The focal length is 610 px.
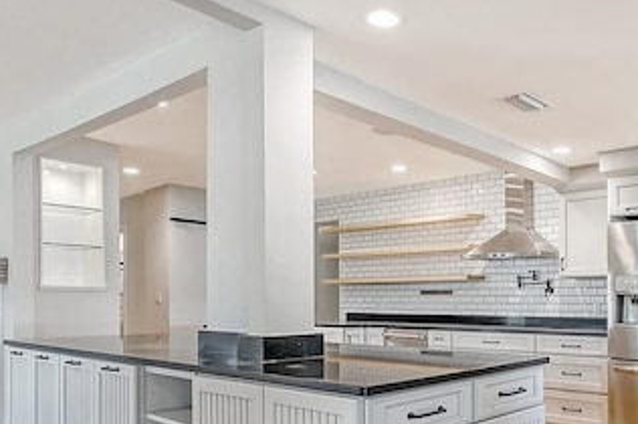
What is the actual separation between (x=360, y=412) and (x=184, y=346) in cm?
201

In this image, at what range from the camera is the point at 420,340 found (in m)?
6.09

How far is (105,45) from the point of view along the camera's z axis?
3455 mm

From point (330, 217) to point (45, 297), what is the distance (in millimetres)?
3604

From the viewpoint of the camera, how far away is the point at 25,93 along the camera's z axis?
4.40 metres

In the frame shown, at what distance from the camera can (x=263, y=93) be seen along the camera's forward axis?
2.72m

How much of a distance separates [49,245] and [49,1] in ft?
8.84

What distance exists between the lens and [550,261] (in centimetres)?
568

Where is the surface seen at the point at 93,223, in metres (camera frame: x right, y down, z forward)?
(-1.78, 0.13, 5.44)

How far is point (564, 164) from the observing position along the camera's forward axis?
5.32 meters

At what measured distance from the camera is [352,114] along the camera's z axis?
365cm

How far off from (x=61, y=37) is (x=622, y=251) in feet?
12.8

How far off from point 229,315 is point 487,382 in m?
1.18

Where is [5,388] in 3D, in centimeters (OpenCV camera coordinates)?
(-238, 140, 511)

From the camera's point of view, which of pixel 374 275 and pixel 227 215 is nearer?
pixel 227 215

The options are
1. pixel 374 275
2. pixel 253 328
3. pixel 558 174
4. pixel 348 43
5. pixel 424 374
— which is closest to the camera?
pixel 424 374

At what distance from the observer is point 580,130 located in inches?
168

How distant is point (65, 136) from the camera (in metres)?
4.52

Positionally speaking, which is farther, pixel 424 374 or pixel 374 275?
pixel 374 275

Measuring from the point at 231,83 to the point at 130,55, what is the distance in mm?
907

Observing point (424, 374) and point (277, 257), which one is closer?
point (424, 374)

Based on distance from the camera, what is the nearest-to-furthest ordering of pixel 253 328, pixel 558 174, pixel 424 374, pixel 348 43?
pixel 424 374 < pixel 253 328 < pixel 348 43 < pixel 558 174

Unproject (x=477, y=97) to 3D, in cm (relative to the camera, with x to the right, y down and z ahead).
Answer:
(98, -69, 374)
